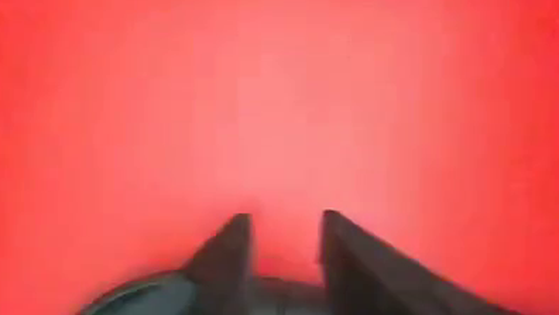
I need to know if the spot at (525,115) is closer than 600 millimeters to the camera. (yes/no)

Yes

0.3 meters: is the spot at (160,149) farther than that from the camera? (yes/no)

No

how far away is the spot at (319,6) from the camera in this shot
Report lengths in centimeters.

~25.2 centimeters

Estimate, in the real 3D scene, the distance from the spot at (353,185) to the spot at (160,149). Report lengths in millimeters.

~100 millimeters

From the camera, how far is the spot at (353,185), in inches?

~9.3 inches

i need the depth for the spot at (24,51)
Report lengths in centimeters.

~22.5 centimeters

